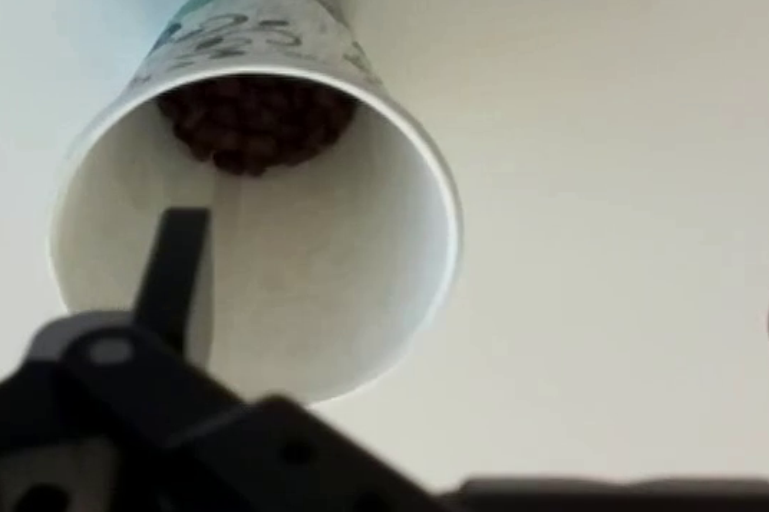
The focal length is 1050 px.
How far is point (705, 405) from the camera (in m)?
0.394
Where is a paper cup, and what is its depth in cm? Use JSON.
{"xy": [333, 233], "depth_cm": 28.9}
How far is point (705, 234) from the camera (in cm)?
36.1
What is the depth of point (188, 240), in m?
0.145
